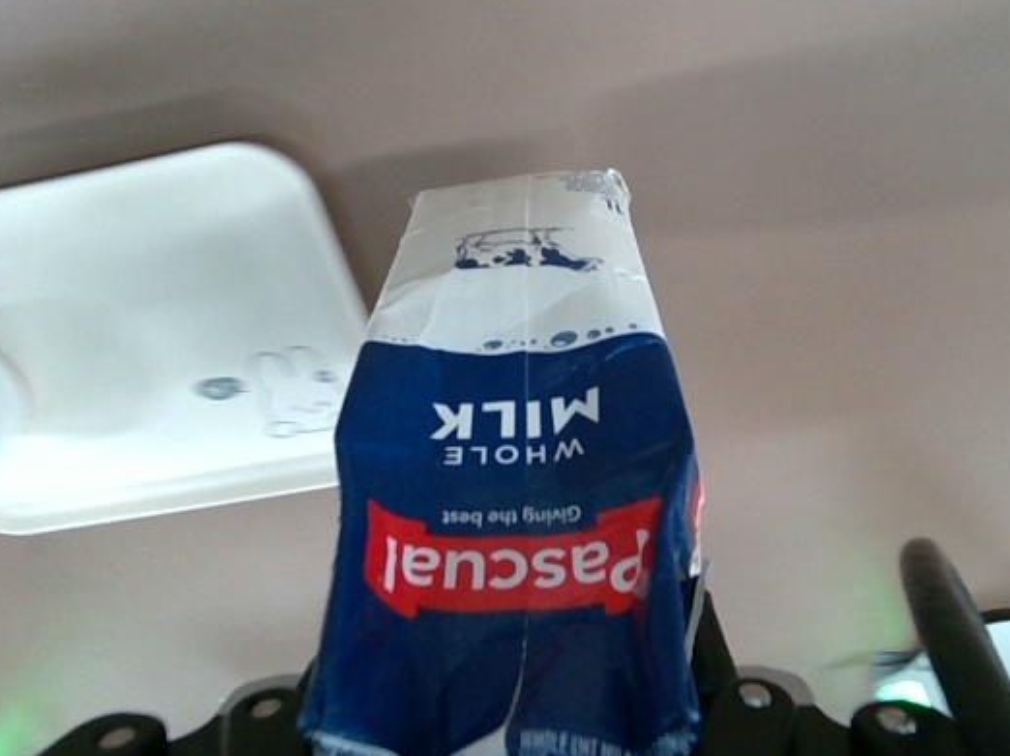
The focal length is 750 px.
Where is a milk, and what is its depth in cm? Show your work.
Position in the image: (519, 501)
Edges: (341, 490), (701, 490)
Apparent size = 701 − 341 = 360 px
Real size ≈ 6.5 cm
Depth = focal length × real size / apparent size = 750 × 6.5 / 360 = 13.5 cm
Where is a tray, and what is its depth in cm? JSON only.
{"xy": [151, 325], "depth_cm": 40.9}
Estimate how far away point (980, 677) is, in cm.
10.9
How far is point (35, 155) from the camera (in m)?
0.357
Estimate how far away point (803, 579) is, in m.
0.555
